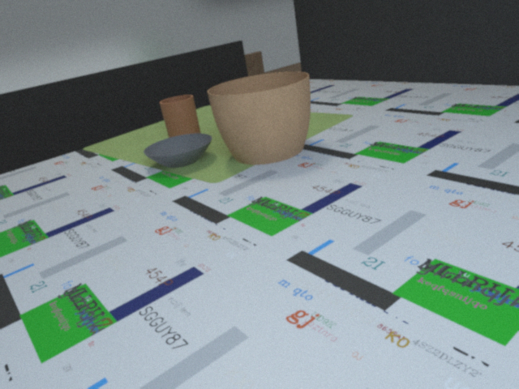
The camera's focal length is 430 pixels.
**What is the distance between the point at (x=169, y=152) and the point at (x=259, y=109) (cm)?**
23.7 cm

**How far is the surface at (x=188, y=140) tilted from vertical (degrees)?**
41°

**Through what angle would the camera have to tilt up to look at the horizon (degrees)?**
24°

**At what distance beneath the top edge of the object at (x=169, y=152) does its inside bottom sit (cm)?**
3.1 cm

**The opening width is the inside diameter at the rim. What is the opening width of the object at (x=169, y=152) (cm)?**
11.9 cm

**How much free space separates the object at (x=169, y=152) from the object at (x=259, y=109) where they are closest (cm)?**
2.3 cm

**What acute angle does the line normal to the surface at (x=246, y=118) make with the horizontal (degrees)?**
5°

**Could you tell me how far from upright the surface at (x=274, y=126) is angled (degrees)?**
9°

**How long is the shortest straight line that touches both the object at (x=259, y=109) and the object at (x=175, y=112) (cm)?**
13.7 cm

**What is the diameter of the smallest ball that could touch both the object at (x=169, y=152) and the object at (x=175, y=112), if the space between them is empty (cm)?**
7.0 cm

